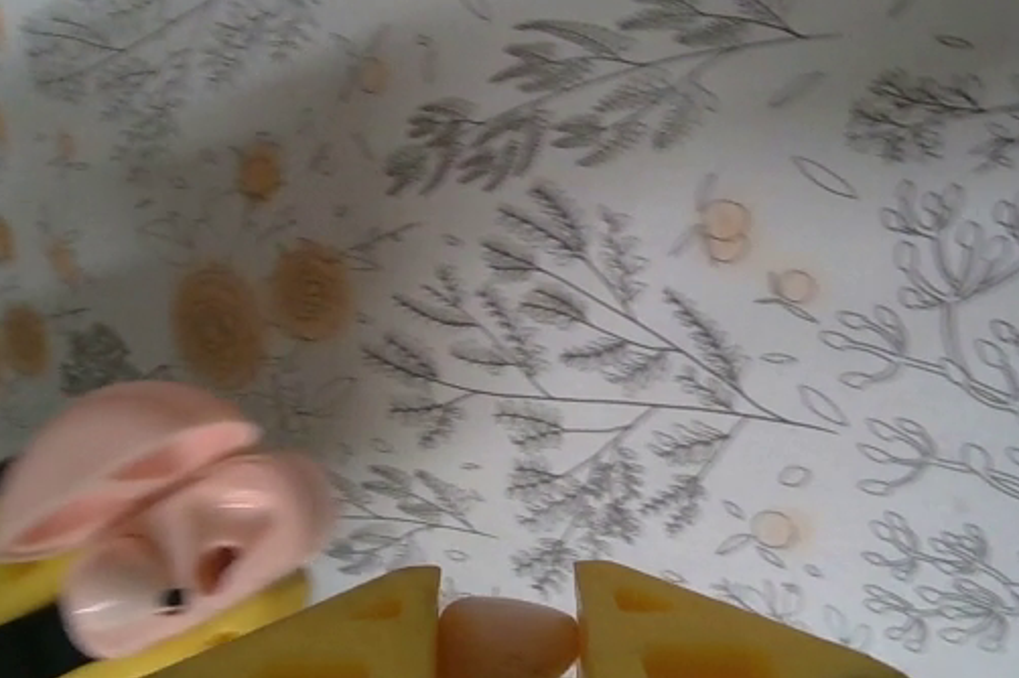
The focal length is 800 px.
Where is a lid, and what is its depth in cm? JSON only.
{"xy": [128, 441], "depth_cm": 12.3}
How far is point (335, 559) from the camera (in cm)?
24.2
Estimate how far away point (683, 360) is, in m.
0.180
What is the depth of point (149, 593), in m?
0.129
